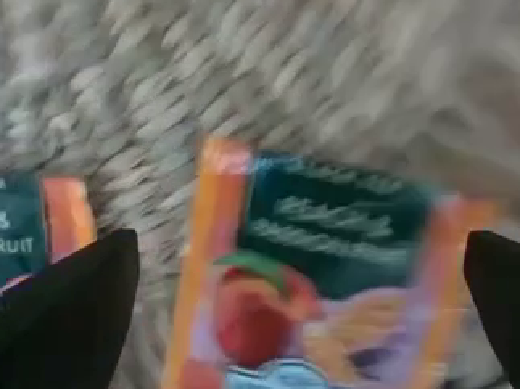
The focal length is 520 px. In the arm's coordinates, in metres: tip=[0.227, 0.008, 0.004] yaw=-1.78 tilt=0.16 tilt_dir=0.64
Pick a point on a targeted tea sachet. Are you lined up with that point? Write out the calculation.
Targeted tea sachet: pixel (309, 293)
Where the gripper would land: (304, 233)
Offset right in the image ≈ 0.002 m
Offset up in the image ≈ -0.015 m
Image right, in the arm's axes = (cos(yaw), sin(yaw)) = (cos(-1.78), sin(-1.78)) = (-0.208, -0.978)
Image up, in the arm's axes = (-sin(yaw), cos(yaw)) = (0.978, -0.208)
Move = offset right × image right + offset up × image up = 0.002 × (-0.208, -0.978) + (-0.015) × (0.978, -0.208) = (-0.015, 0.001) m
Target = tip + move = (0.227, 0.008) + (-0.015, 0.001) = (0.212, 0.009) m
Distance to move = √((-0.015)² + 0.001²) = 0.015 m
Lined up (within 0.02 m)? 0.015 < 0.02, so yes
